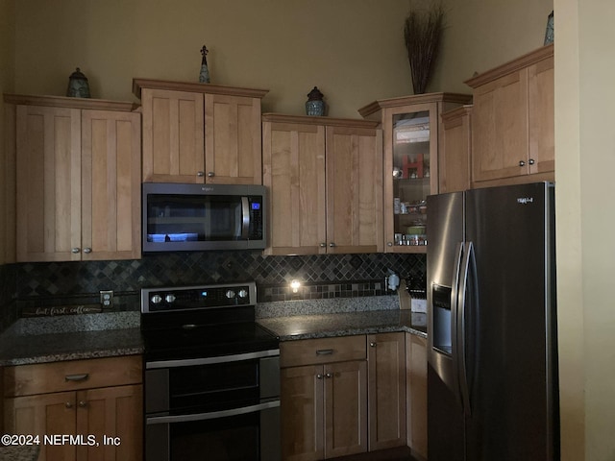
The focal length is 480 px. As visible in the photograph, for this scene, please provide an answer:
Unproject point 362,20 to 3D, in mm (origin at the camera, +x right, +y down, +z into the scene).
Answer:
(446, -1694, 3881)

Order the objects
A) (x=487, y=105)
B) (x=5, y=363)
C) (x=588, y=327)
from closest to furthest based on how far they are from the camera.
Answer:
(x=588, y=327) < (x=5, y=363) < (x=487, y=105)

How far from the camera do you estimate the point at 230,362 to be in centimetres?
271

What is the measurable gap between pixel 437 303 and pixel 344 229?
97 cm

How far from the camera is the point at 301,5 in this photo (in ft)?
12.1

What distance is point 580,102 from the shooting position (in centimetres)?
182

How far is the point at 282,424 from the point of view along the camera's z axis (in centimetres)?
292

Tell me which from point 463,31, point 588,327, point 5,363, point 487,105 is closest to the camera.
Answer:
point 588,327

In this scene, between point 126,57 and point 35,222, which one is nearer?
point 35,222

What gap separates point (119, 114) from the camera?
2910mm

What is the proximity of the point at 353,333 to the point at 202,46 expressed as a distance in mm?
2247

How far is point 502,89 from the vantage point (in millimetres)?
2701

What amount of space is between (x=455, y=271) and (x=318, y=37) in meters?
2.27

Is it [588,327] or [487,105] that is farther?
[487,105]

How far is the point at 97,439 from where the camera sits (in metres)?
2.54

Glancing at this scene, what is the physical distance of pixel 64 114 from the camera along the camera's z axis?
9.23ft

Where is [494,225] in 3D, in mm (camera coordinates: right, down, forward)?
(860, -24, 2213)

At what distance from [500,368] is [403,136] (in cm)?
182

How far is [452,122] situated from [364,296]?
1446 mm

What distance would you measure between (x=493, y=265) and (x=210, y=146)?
6.03 ft

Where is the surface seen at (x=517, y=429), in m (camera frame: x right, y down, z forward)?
(0.92, 0.87, 2.10)

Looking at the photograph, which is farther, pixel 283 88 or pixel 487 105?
pixel 283 88

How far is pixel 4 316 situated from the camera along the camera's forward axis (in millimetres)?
2654
